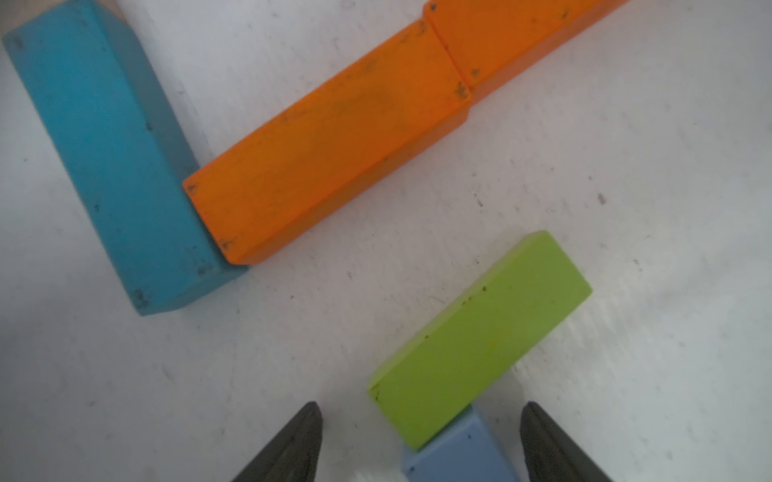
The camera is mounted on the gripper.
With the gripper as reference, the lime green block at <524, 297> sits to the right.
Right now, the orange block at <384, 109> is 9.4 centimeters from the gripper tips.
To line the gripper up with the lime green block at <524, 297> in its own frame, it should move 3.6 centimeters to the right and 4.0 centimeters up.
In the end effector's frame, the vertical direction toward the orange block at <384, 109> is up.
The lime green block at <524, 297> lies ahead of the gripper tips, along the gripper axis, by 0.7 centimeters.
